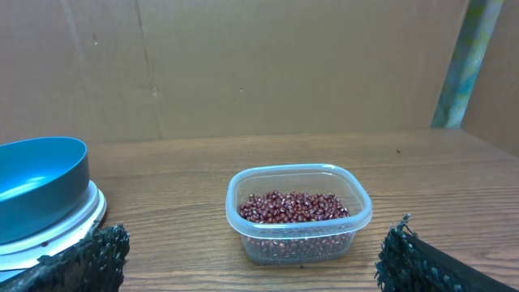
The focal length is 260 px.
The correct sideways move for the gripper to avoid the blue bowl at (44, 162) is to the right.
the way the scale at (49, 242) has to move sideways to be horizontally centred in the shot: right.
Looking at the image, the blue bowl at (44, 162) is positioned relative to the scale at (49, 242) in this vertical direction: up.
